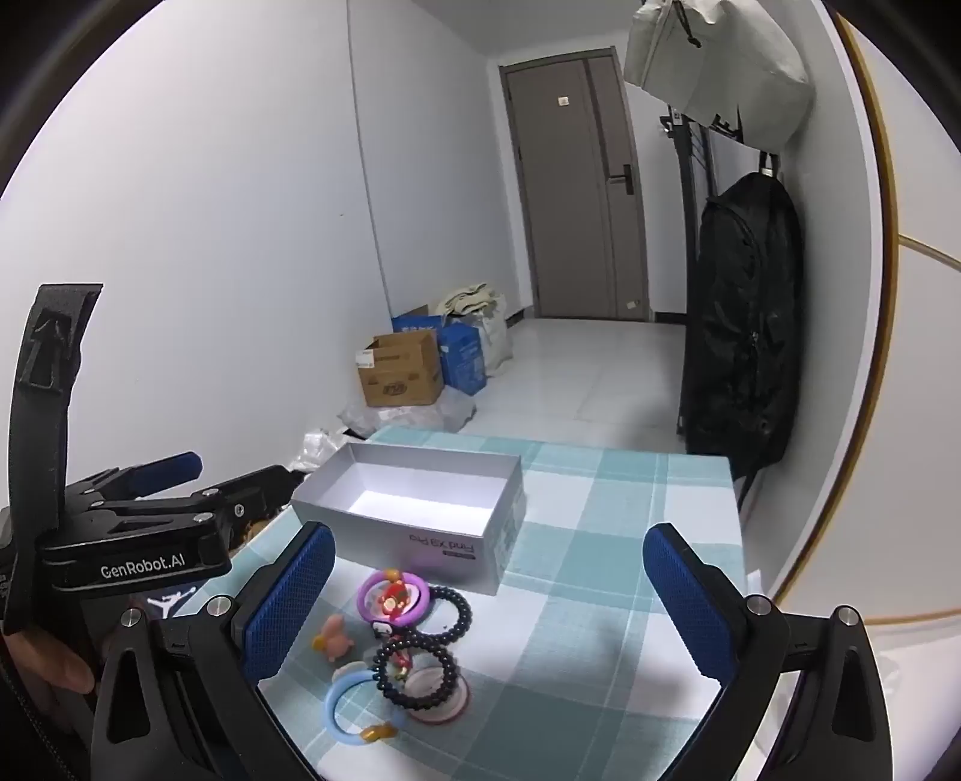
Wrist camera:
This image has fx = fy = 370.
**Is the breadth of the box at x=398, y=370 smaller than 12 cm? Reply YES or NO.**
NO

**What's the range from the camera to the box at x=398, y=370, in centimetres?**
Roughly 121.4 cm

